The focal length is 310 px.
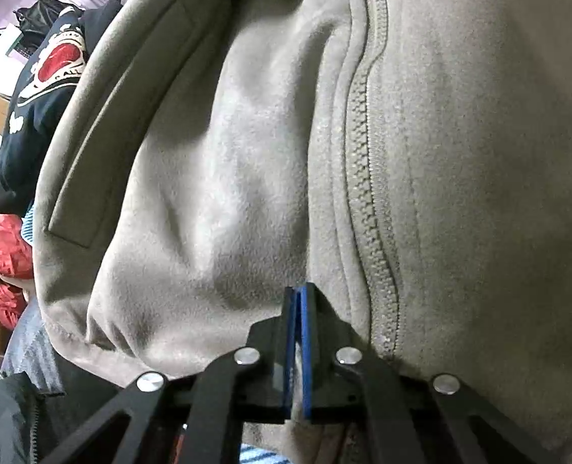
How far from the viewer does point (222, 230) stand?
126 mm

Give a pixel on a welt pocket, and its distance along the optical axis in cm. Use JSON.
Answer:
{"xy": [111, 136], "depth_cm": 16.5}

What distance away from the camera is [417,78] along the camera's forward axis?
0.280 feet

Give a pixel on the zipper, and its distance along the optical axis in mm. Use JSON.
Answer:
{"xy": [368, 166], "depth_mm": 95}

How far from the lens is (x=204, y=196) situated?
0.144 meters

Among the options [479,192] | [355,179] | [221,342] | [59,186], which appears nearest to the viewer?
[479,192]

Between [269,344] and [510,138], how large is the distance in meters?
0.096

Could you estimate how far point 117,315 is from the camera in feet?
0.452

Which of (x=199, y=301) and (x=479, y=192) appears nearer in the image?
(x=479, y=192)

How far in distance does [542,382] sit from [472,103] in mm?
93

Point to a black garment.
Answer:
(41, 85)

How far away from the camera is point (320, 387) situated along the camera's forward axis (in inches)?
2.89

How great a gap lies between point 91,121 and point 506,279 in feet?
0.722

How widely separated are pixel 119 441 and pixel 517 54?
155 mm

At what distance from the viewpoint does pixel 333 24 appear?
0.389 feet

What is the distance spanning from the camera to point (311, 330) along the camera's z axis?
0.091m

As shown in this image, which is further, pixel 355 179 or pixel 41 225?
pixel 41 225

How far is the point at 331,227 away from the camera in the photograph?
0.106 m

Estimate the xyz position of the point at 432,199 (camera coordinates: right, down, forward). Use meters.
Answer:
(0.043, -0.009, 0.084)

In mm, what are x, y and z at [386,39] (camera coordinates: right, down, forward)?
(37, -73, 96)
